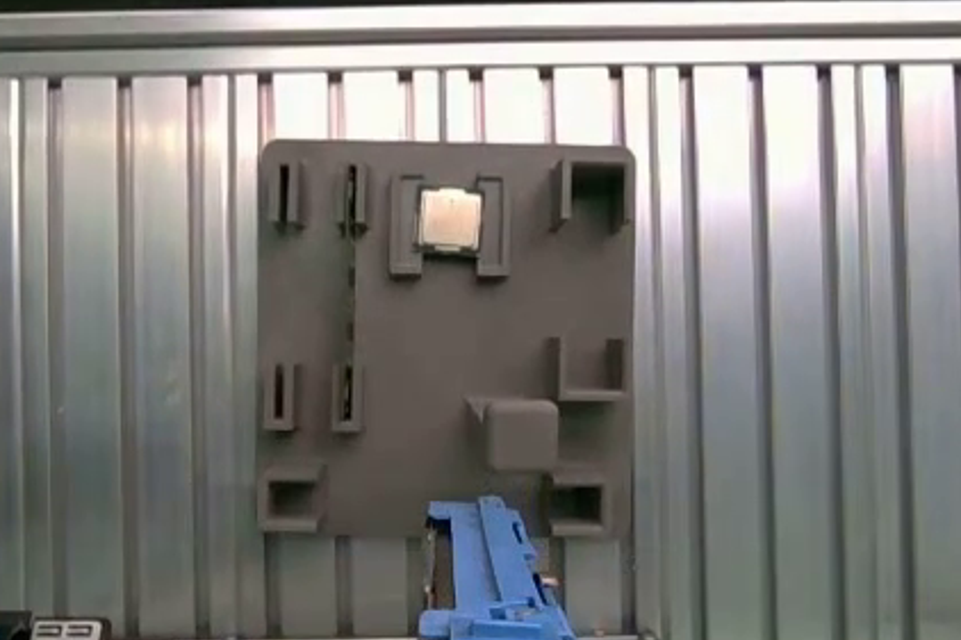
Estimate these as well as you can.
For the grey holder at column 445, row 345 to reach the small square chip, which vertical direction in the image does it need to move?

up

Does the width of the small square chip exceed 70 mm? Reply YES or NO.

NO

